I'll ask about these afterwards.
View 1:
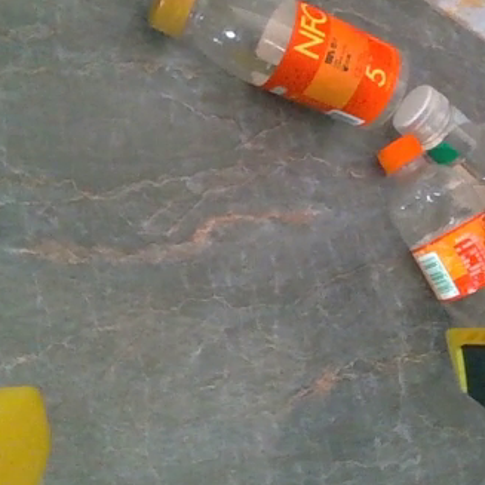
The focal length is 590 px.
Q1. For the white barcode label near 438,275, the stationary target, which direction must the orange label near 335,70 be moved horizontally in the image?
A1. right

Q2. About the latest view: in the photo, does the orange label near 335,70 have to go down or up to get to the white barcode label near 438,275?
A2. down

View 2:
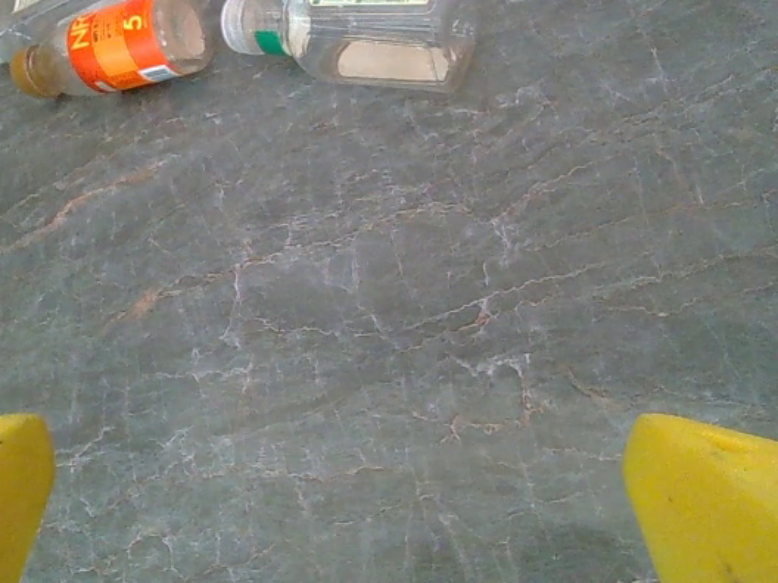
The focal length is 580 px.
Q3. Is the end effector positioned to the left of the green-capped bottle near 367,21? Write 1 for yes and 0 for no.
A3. 1

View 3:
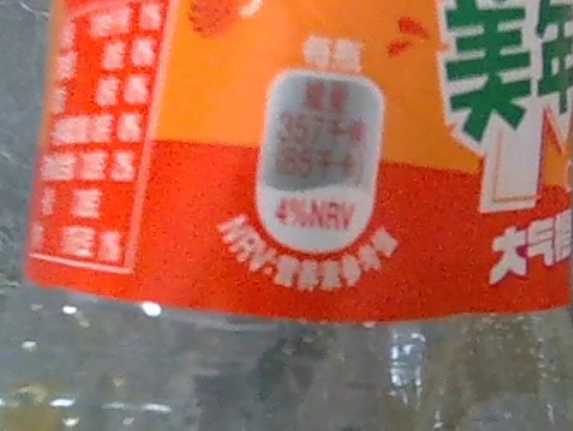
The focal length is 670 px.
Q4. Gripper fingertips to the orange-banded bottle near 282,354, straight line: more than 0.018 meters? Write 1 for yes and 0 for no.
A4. 1

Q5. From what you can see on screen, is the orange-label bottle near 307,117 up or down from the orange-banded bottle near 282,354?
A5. up

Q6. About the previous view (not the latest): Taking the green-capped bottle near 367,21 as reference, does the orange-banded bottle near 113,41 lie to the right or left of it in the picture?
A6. left

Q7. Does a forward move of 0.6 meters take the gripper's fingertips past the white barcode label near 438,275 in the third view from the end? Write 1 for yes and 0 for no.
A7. 1

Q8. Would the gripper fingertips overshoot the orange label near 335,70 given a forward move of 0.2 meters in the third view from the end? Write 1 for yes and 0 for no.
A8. 0

